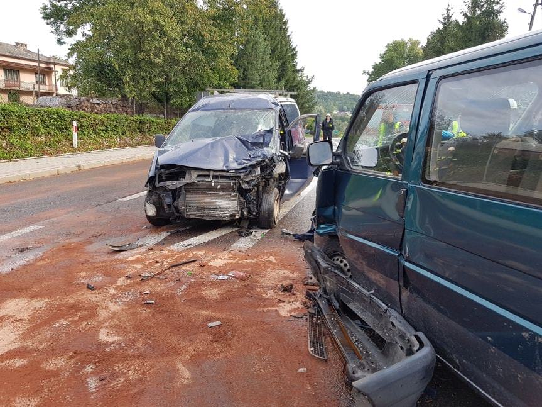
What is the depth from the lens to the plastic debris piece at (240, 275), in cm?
476.6
